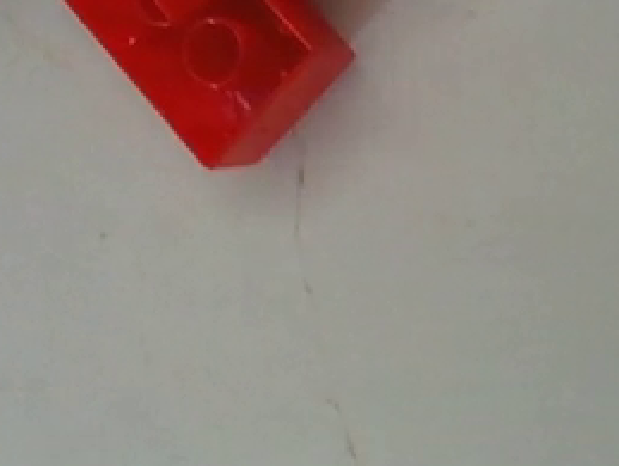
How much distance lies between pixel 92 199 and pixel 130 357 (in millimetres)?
37

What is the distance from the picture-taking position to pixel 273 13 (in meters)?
0.17

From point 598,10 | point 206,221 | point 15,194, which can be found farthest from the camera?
point 15,194

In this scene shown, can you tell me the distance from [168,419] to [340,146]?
0.07 meters

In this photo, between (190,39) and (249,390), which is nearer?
(190,39)

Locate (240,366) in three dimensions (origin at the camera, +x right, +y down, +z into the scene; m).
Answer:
(-0.014, 0.029, 0.206)

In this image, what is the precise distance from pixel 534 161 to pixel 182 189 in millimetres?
77

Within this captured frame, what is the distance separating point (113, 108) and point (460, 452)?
0.10m

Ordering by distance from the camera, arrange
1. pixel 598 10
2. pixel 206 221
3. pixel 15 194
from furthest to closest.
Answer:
pixel 15 194 > pixel 206 221 > pixel 598 10

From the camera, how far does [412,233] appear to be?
0.18 meters

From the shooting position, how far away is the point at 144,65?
0.18m

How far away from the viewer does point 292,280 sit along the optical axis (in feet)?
0.65

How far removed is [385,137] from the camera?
0.18 metres

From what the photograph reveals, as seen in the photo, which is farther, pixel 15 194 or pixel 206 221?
pixel 15 194

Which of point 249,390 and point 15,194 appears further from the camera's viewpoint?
point 15,194

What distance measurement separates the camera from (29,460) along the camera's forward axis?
0.771ft

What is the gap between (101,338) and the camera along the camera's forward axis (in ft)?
0.73

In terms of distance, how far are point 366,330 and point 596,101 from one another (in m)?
0.07

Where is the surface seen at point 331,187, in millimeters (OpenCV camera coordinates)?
(5, -9, 191)

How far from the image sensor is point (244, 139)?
6.93 inches

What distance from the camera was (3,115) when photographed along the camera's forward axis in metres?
0.23

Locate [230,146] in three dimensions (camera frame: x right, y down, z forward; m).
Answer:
(-0.014, -0.016, 0.175)
